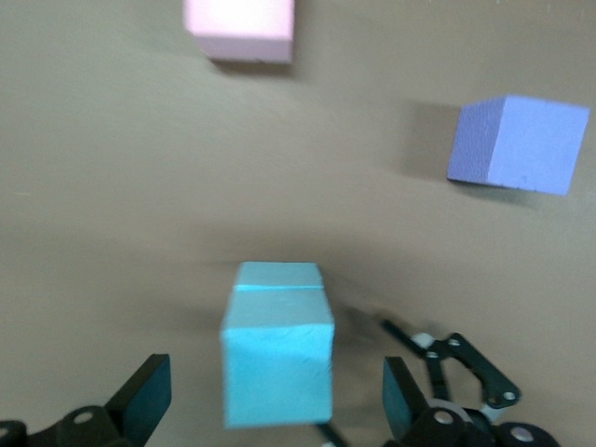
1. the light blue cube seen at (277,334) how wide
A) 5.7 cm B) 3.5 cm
A) 5.7 cm
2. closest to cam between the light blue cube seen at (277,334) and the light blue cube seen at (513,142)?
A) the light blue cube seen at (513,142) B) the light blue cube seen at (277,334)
B) the light blue cube seen at (277,334)
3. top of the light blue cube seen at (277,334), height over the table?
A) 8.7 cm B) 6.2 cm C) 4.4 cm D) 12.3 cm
D) 12.3 cm
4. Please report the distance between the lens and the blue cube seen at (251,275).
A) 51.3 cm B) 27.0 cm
B) 27.0 cm
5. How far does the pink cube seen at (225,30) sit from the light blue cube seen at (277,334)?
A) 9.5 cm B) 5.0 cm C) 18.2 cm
C) 18.2 cm
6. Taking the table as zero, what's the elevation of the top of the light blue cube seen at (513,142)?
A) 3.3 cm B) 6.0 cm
B) 6.0 cm
